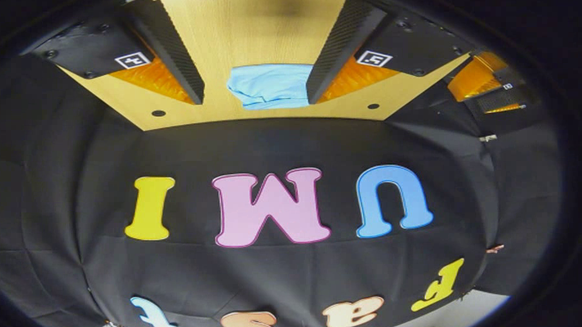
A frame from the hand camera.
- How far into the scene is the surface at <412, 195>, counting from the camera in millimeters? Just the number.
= 667
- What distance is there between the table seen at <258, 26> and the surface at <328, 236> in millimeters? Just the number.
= 694
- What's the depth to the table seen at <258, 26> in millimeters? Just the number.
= 348
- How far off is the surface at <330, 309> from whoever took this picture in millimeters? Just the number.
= 538
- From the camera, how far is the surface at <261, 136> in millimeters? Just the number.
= 737
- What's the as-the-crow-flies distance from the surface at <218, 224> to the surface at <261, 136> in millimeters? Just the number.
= 382
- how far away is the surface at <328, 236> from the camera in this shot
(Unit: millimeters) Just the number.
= 629
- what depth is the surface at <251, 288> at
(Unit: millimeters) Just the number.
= 541
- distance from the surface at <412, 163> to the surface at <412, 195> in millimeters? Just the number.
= 137
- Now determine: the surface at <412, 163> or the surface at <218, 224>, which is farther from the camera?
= surface at <412, 163>
